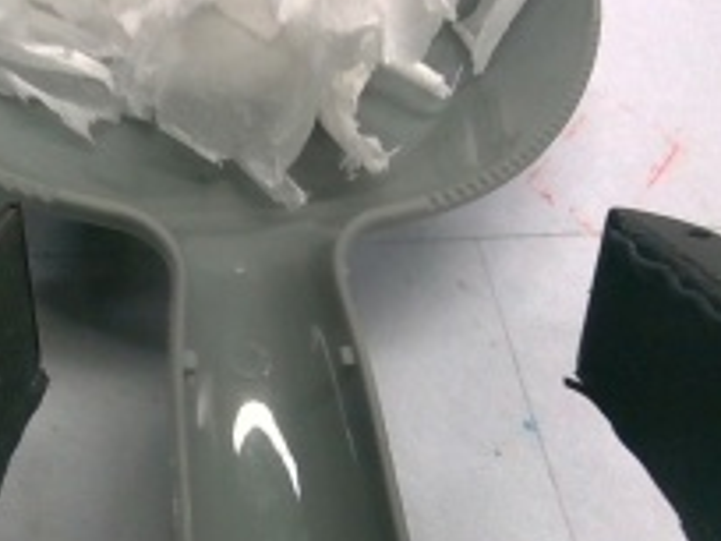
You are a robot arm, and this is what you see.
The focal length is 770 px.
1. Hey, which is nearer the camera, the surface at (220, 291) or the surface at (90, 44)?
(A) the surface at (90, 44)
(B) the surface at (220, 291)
(B) the surface at (220, 291)
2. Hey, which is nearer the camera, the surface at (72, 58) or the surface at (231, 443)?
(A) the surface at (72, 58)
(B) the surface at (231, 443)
(B) the surface at (231, 443)
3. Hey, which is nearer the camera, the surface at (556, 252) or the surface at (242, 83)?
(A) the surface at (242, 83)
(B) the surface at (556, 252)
(A) the surface at (242, 83)
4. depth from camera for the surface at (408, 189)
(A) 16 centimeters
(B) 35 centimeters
(A) 16 centimeters
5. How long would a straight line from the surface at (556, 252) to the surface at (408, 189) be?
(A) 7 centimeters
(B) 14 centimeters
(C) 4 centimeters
(C) 4 centimeters
